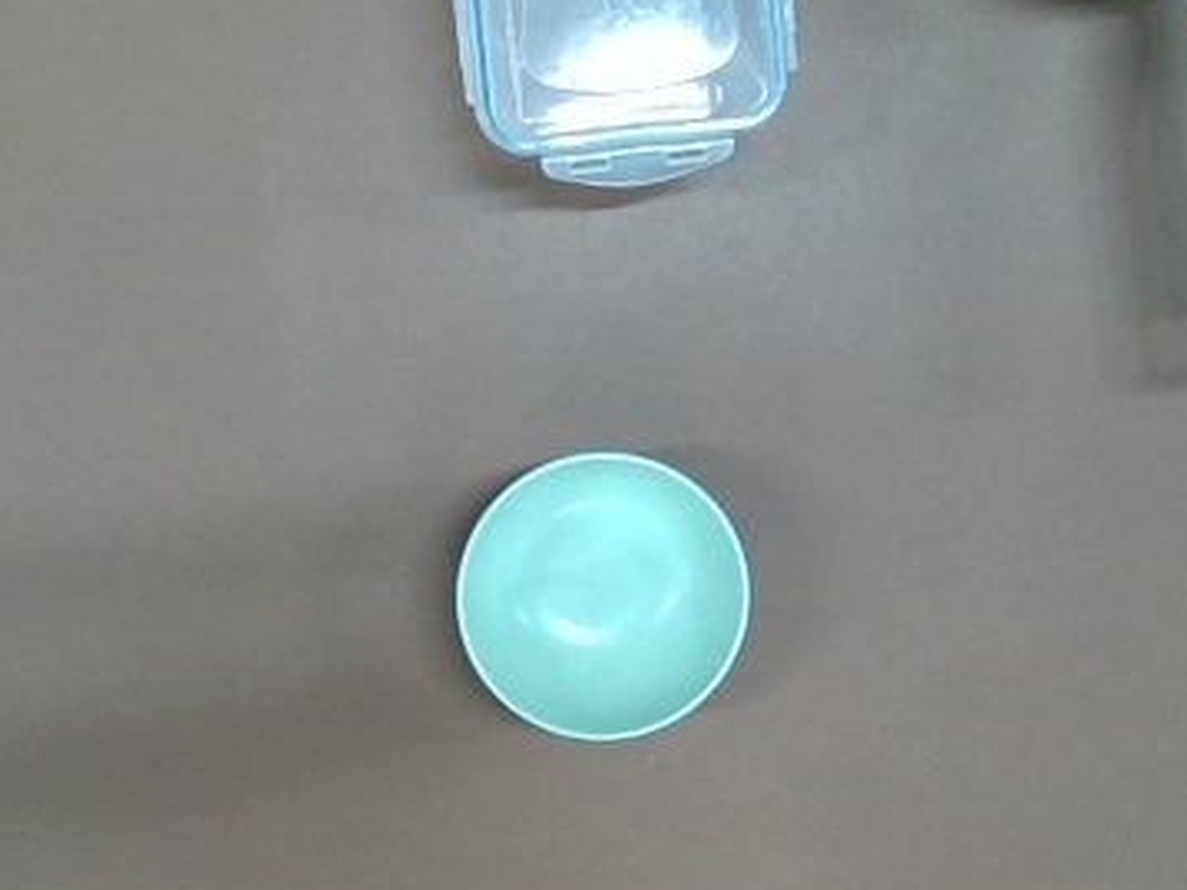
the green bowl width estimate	13.8 cm
